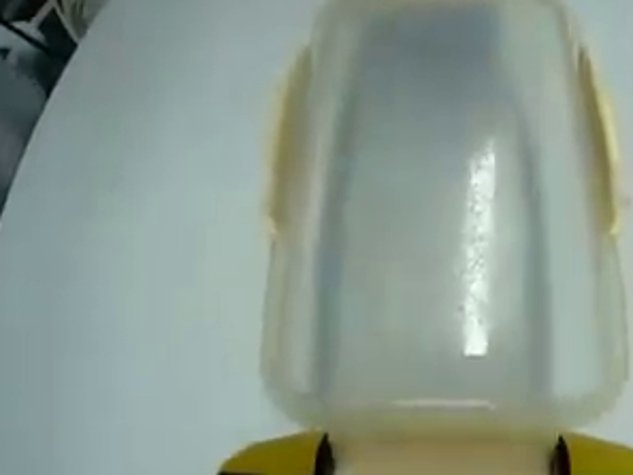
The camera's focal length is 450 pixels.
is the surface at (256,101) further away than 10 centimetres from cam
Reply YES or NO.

YES.

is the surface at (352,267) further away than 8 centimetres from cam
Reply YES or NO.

YES.

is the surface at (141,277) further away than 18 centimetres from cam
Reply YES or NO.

YES.

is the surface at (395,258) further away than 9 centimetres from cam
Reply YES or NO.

YES.

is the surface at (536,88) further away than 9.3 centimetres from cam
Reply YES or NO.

YES.

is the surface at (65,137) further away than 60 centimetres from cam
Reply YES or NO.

NO.

